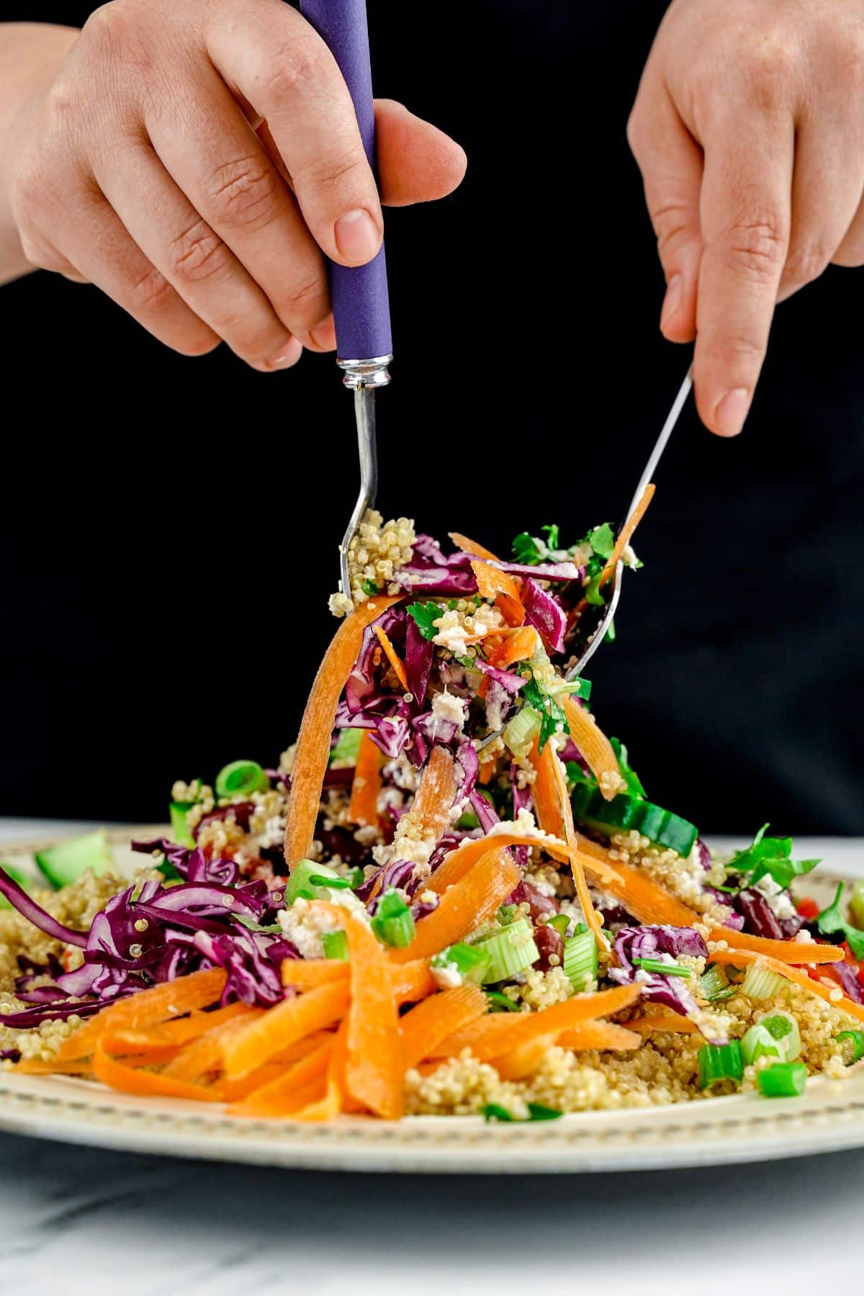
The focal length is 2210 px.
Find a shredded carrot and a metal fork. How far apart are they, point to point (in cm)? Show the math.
Shredded carrot: pixel (324, 727), depth ≈ 55.5 cm
Metal fork: pixel (630, 513), depth ≈ 58.9 cm
Offset in the image plane ≈ 9.7 cm
Depth offset = 58.9 - 55.5 = 3.4 cm
Straight-line distance = sqrt(offset in the image plane^2 + depth offset^2) = sqrt(9.7^2 + 3.4^2) = 10.3 cm
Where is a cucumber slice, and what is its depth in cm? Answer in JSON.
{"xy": [632, 818], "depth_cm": 56.7}
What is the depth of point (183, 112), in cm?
53.2
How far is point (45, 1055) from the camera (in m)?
0.495
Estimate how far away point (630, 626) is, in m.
0.758
